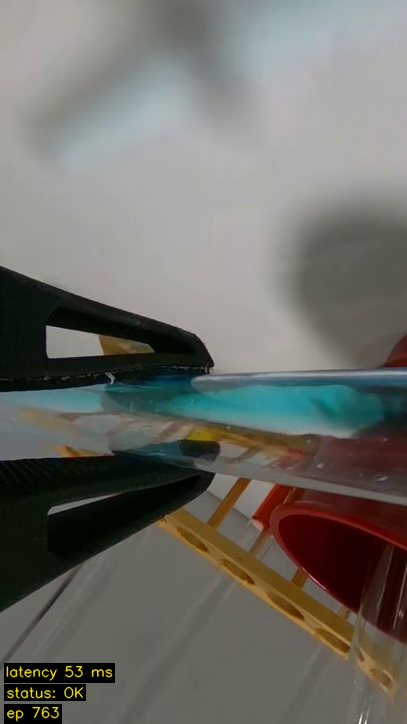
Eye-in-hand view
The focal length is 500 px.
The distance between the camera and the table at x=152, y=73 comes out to 0.175 m.
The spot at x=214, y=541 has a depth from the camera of 0.259 m.
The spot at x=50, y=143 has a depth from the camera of 0.238 m.
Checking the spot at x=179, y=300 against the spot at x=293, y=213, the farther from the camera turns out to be the spot at x=179, y=300.
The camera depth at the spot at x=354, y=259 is 0.183 m.
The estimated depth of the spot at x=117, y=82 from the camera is 0.187 m.
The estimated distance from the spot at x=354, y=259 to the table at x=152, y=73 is 0.097 m.
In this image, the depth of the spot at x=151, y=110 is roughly 0.187 m.
